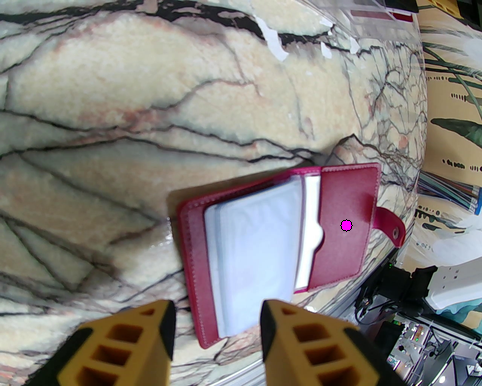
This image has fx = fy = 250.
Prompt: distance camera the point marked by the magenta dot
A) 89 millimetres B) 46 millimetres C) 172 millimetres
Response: C)

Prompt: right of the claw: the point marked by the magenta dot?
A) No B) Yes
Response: B)

